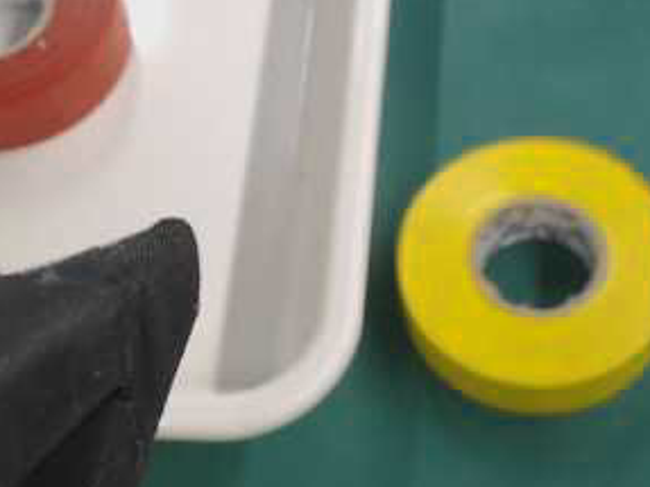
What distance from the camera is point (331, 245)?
0.357 m

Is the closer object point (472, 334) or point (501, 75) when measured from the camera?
point (472, 334)

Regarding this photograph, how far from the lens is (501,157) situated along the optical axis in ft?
1.298

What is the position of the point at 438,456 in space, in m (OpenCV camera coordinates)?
(0.029, 0.055, 0.373)

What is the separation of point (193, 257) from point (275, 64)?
27.3cm

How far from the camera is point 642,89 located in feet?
1.389

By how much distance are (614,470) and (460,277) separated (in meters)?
0.063

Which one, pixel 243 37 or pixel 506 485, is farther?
pixel 243 37

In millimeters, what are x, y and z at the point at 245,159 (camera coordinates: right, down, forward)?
(-23, -24, 421)

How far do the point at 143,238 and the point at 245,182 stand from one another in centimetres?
26.4

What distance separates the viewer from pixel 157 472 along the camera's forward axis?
14.89 inches

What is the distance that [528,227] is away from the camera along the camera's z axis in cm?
39.5

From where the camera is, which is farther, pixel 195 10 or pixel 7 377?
pixel 195 10

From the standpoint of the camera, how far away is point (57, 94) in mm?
417

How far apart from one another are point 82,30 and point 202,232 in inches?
2.74

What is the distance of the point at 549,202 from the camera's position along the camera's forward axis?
1.272 ft

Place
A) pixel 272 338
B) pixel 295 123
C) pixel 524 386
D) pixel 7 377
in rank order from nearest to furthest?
pixel 7 377 < pixel 524 386 < pixel 272 338 < pixel 295 123

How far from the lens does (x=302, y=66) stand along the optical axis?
17.15 inches

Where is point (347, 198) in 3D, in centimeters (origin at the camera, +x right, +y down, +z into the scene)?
(0.6, -1.1, 36.3)

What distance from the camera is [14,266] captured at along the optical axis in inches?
16.14

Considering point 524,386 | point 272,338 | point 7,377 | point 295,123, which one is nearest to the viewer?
point 7,377

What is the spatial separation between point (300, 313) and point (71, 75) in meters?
0.099
